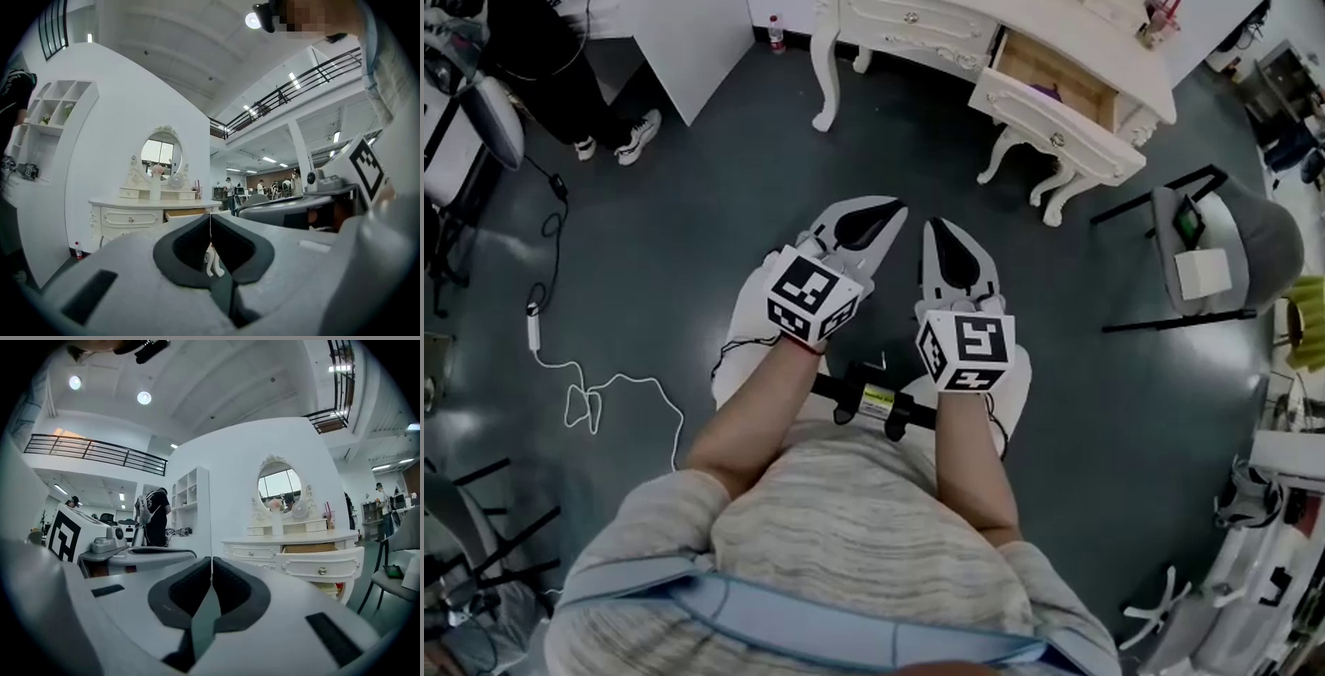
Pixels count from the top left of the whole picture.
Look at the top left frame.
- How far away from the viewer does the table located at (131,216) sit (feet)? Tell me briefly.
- Approximately 1.5 feet.
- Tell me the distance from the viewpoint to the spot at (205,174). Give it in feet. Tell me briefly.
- Depth: 4.4 feet.
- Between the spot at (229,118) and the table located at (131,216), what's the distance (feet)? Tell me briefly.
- Around 17.2 feet.
